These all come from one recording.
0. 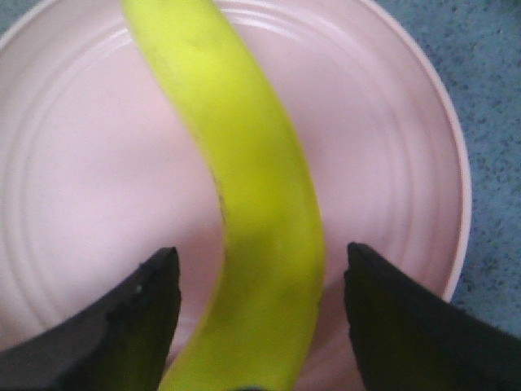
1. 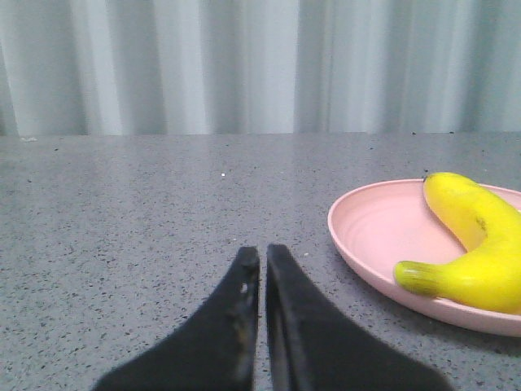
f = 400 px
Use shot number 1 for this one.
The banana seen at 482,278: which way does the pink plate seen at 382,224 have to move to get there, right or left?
Right

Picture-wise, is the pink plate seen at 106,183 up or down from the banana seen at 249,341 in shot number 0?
Up

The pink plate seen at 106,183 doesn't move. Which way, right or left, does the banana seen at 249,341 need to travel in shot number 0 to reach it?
Left

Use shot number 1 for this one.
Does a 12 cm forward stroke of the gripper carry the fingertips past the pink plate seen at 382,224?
No

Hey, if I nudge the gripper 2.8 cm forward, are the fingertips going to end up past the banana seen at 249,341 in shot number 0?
Yes

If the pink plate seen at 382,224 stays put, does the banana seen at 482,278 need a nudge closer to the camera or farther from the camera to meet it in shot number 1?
Farther

